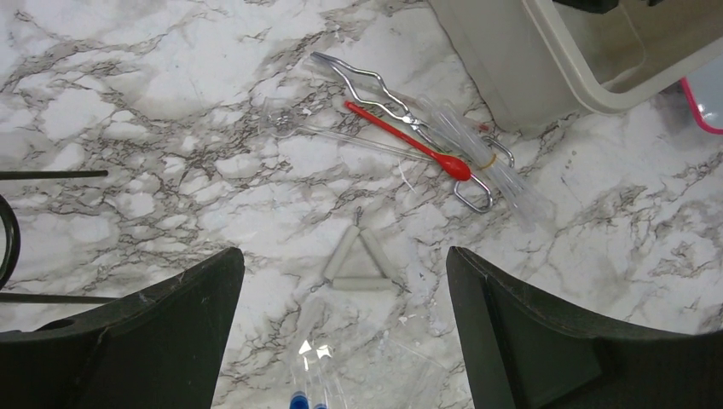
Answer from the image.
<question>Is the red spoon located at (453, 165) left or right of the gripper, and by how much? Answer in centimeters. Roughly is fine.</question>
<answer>10 right</answer>
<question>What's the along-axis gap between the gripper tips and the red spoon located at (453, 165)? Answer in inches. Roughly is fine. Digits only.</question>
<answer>7</answer>
